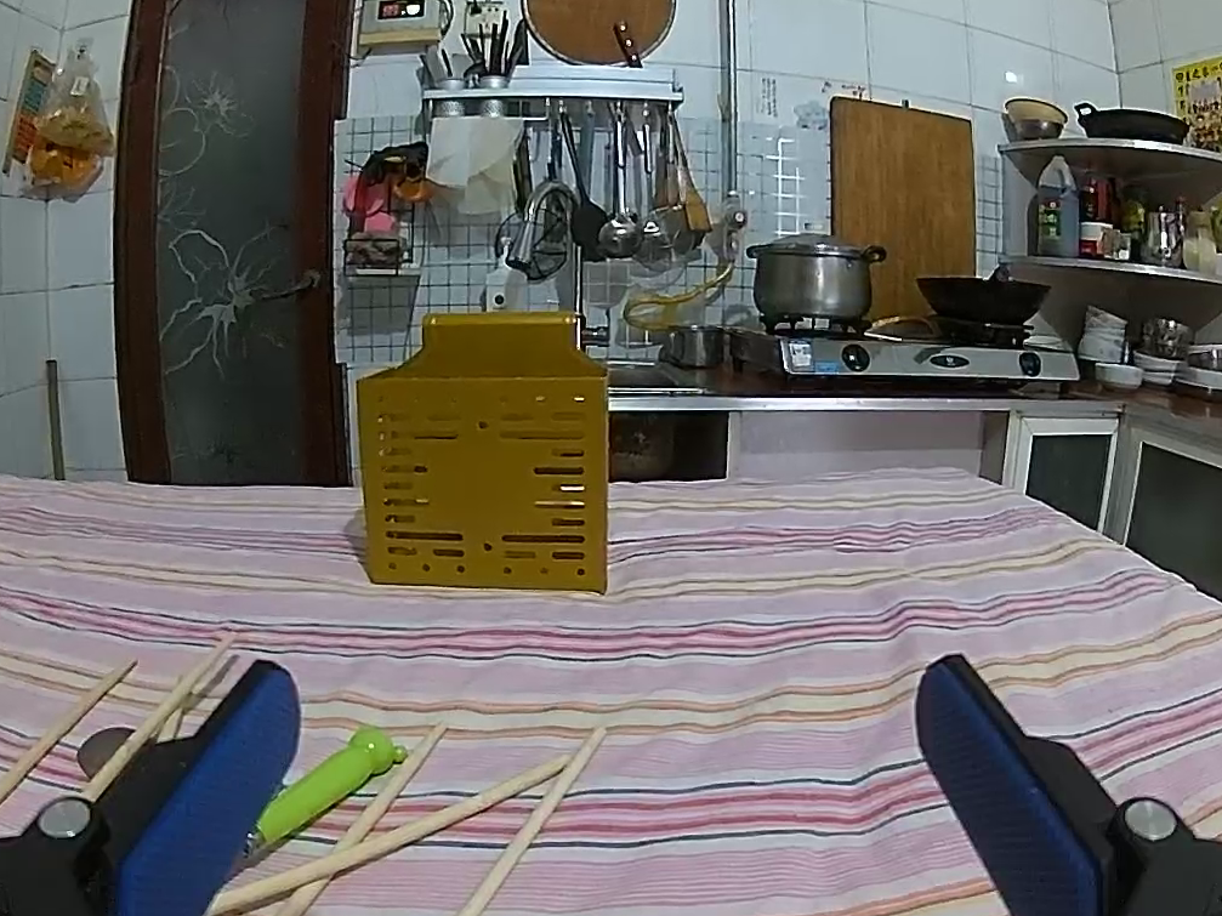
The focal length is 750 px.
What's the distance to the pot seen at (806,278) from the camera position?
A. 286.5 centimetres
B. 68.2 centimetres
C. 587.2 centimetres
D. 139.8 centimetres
D
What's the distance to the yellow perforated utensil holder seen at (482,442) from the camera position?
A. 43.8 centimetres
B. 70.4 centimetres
A
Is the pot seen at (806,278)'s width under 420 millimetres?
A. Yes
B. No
A
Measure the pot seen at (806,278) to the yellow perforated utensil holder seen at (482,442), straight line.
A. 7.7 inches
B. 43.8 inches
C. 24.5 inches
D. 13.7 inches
B
